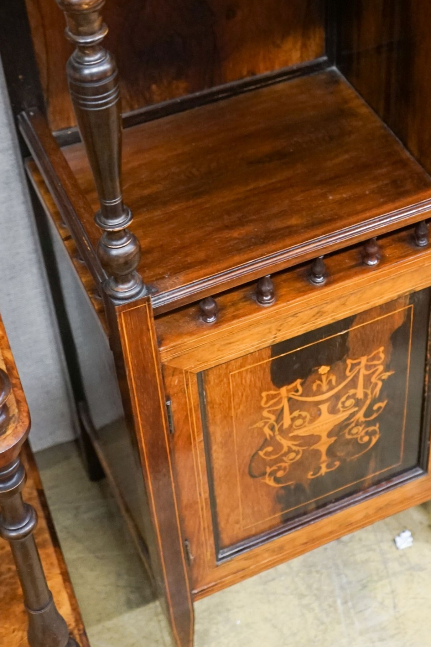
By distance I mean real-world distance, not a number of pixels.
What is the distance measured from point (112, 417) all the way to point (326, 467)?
0.30m

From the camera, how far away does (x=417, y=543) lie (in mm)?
1792

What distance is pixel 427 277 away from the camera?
4.33 feet

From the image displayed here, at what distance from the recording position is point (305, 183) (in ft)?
4.49

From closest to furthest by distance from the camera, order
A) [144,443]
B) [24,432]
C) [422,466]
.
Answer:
[24,432]
[144,443]
[422,466]

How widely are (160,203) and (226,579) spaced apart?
0.55 meters

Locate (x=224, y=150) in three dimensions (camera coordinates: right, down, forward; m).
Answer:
(0.01, -0.23, 1.42)

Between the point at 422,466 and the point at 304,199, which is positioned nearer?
the point at 304,199

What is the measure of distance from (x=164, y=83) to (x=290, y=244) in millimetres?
370

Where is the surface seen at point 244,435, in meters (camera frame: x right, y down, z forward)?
(0.04, 0.14, 1.39)

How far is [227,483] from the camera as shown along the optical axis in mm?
1438

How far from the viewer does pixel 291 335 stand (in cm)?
128

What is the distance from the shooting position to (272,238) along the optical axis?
129cm

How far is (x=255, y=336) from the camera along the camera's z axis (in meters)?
1.26

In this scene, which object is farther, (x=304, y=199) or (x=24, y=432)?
(x=304, y=199)

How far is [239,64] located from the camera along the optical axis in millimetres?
1488

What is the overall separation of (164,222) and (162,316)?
0.15m

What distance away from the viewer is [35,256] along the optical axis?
1664 millimetres

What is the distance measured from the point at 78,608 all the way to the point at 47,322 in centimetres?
47

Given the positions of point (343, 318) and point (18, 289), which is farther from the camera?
point (18, 289)

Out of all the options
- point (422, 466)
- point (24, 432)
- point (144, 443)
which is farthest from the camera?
point (422, 466)

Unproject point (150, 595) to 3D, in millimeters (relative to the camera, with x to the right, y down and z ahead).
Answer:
(-99, 421, 1771)

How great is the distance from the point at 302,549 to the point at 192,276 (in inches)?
22.1
